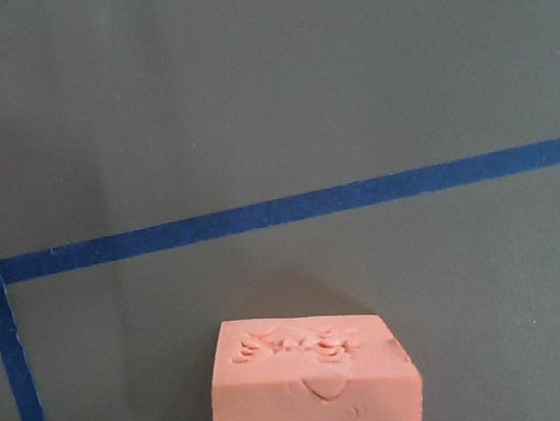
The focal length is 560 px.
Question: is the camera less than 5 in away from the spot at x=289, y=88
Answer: no

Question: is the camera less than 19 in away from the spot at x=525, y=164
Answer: yes

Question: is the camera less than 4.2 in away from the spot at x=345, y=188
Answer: no

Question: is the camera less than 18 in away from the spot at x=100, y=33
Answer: yes

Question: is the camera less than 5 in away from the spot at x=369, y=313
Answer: no

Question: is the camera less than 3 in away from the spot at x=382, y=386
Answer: no

